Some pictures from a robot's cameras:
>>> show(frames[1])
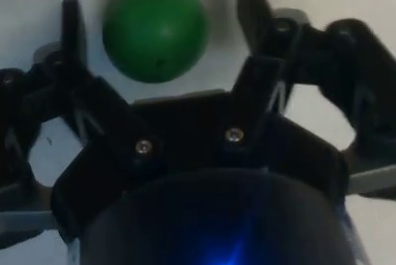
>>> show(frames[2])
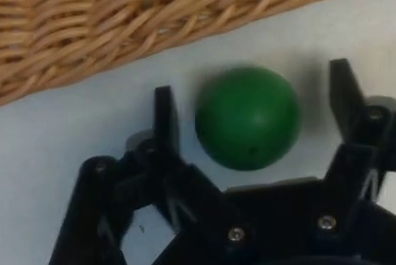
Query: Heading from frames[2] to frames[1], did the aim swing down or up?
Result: Down.
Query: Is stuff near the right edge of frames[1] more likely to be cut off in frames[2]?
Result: Yes.
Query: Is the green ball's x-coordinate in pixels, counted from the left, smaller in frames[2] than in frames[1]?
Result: No.
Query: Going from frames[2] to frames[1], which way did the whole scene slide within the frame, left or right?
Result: Left.
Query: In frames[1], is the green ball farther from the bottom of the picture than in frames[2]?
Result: Yes.
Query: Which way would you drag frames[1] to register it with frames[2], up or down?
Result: Down.
